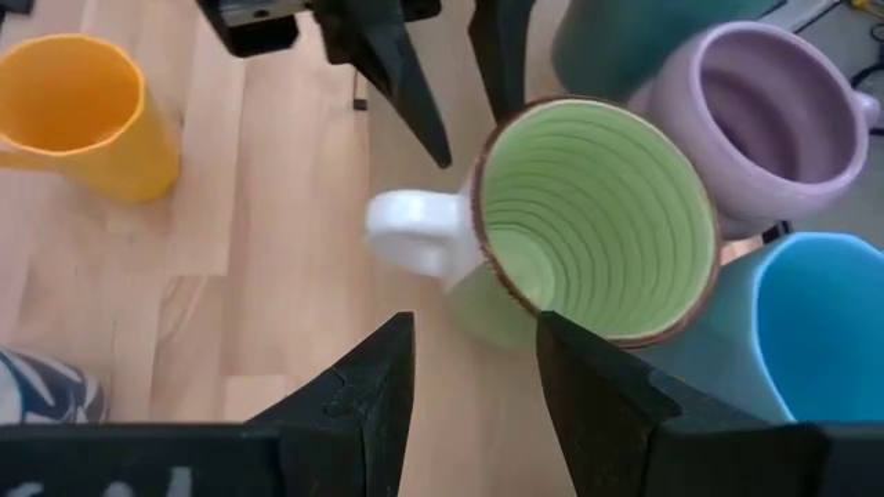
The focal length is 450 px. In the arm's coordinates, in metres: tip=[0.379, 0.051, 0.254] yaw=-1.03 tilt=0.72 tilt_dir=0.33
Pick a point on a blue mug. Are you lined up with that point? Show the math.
Blue mug: at (778, 351)
Going straight down, the gripper lands at: (391, 387)
Gap right in the image ≈ 0.176 m
Gap up in the image ≈ 0.010 m
Image right, in the arm's axes = (cos(yaw), sin(yaw)) = (cos(-1.03), sin(-1.03)) = (0.515, -0.857)
Image up, in the arm's axes = (-sin(yaw), cos(yaw)) = (0.857, 0.515)
Move = gap right × image right + gap up × image up = 0.176 × (0.515, -0.857) + 0.010 × (0.857, 0.515) = (0.099, -0.146) m
New position = tip + move = (0.379, 0.051) + (0.099, -0.146) = (0.478, -0.095) m
Length of the move = √(0.099² + (-0.146)²) = 0.176 m
Lined up (within 0.02 m)? 0.176 ≥ 0.02, so no
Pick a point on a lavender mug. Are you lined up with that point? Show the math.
Lavender mug: at (747, 98)
Going straight down, the gripper lands at: (391, 387)
Gap right in the image ≈ 0.137 m
Gap up in the image ≈ 0.114 m
Image right, in the arm's axes = (cos(yaw), sin(yaw)) = (cos(-1.03), sin(-1.03)) = (0.515, -0.857)
Image up, in the arm's axes = (-sin(yaw), cos(yaw)) = (0.857, 0.515)
Move = gap right × image right + gap up × image up = 0.137 × (0.515, -0.857) + 0.114 × (0.857, 0.515) = (0.168, -0.059) m
New position = tip + move = (0.379, 0.051) + (0.168, -0.059) = (0.547, -0.008) m
Length of the move = √(0.168² + (-0.059)²) = 0.178 m
Lined up (within 0.02 m)? 0.178 ≥ 0.02, so no
